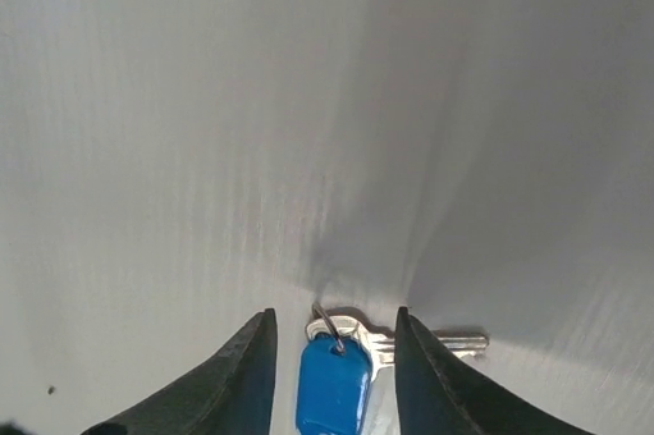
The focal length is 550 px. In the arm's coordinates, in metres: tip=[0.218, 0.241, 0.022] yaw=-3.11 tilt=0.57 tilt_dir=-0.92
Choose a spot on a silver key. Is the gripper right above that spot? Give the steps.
Silver key: at (469, 343)
Where the gripper would land: (351, 301)
Gap right in the image ≈ 0.035 m
Gap up in the image ≈ -0.007 m
Image right, in the arm's axes = (cos(yaw), sin(yaw)) = (cos(-3.11), sin(-3.11)) = (-1.000, -0.032)
Image up, in the arm's axes = (-sin(yaw), cos(yaw)) = (0.032, -1.000)
Move = gap right × image right + gap up × image up = 0.035 × (-1.000, -0.032) + (-0.007) × (0.032, -1.000) = (-0.035, 0.006) m
Target = tip + move = (0.218, 0.241) + (-0.035, 0.006) = (0.183, 0.247) m
Distance to move = √((-0.035)² + 0.006²) = 0.036 m
Lined up (within 0.02 m)? 0.036 ≥ 0.02, so no
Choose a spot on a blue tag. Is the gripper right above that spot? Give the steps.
Blue tag: at (333, 378)
Where the gripper would land: (351, 301)
Gap right in the image ≈ -0.004 m
Gap up in the image ≈ -0.024 m
Image right, in the arm's axes = (cos(yaw), sin(yaw)) = (cos(-3.11), sin(-3.11)) = (-1.000, -0.032)
Image up, in the arm's axes = (-sin(yaw), cos(yaw)) = (0.032, -1.000)
Move = gap right × image right + gap up × image up = -0.004 × (-1.000, -0.032) + (-0.024) × (0.032, -1.000) = (0.003, 0.024) m
Target = tip + move = (0.218, 0.241) + (0.003, 0.024) = (0.221, 0.265) m
Distance to move = √(0.003² + 0.024²) = 0.024 m
Lined up (within 0.02 m)? 0.024 ≥ 0.02, so no
